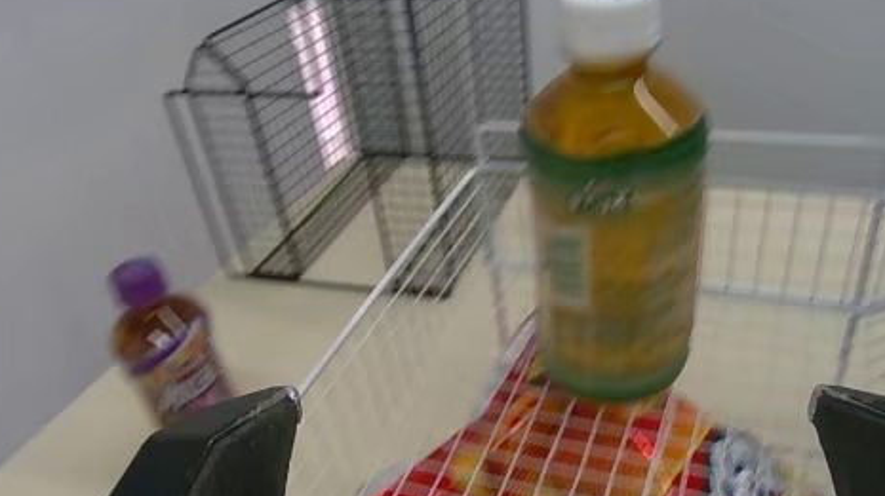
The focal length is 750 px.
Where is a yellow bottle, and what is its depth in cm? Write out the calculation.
Location: (613, 132)
Endpoints: (531, 186), (703, 186)
Span in the image = 703 - 531 = 172 px
Actual span ≈ 5.5 cm
Depth = focal length · actual span / span in the image = 750 · 5.5 / 172 = 24.0 cm
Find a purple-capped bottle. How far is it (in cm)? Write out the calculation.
Location: (160, 335)
Endpoints: (115, 355), (206, 318)
Span in the image = √((206 - 115)² + (355 - 318)²) = 98 px
Actual span ≈ 5.7 cm
Depth = focal length · actual span / span in the image = 750 · 5.7 / 98 = 43.6 cm
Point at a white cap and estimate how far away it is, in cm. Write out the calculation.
Location: (609, 8)
Endpoints: (562, 16), (659, 16)
Span in the image = 659 - 562 = 97 px
Actual span ≈ 2.6 cm
Depth = focal length · actual span / span in the image = 750 · 2.6 / 97 = 20.1 cm
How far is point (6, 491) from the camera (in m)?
0.527
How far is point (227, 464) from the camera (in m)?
0.075
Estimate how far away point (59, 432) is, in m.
0.573
